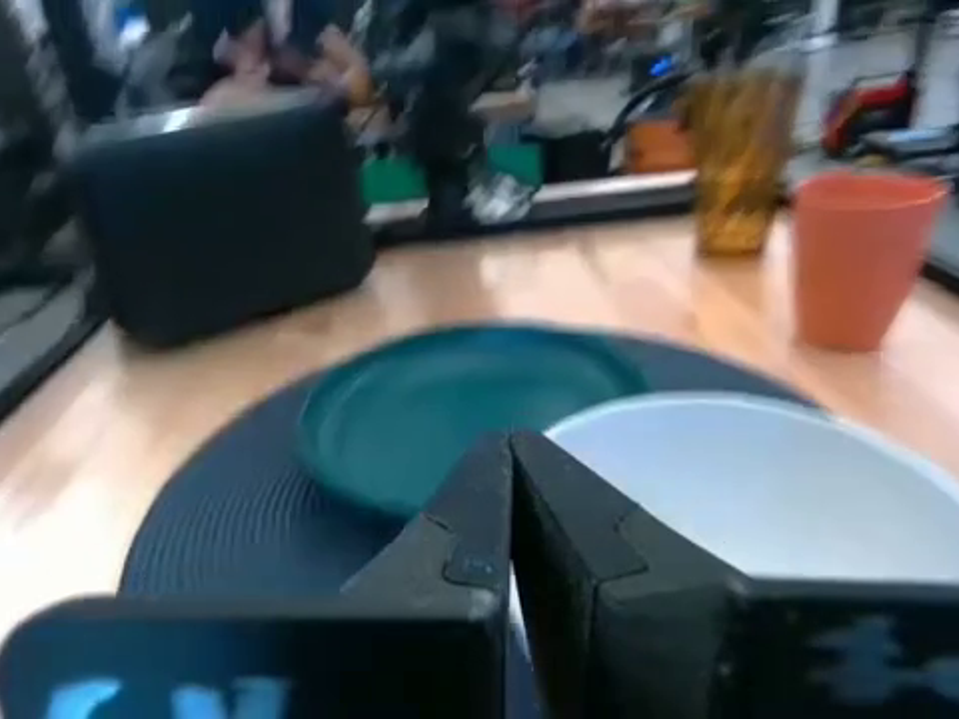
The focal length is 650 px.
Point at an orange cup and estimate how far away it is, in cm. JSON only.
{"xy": [864, 210], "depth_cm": 37.6}
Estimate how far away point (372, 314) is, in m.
0.573
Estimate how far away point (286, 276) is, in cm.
58.0
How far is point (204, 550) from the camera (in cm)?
32.3
